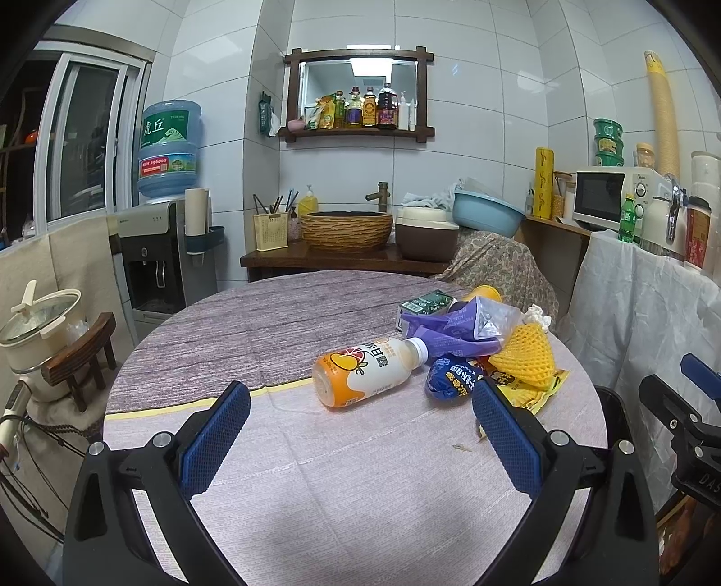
**Looking at this picture, how long is the orange-and-white drink bottle (inches)? Number only.**
5.3

**Tell me how wide the orange-and-white drink bottle is. Answer in inches. Number only.**
2.2

